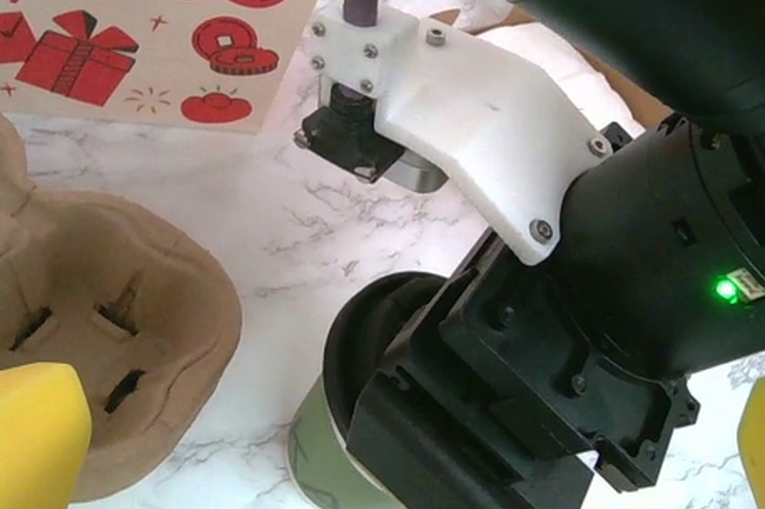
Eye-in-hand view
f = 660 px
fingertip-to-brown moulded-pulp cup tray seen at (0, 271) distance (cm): 21.7
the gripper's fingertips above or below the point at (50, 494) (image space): above
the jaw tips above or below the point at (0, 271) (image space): below
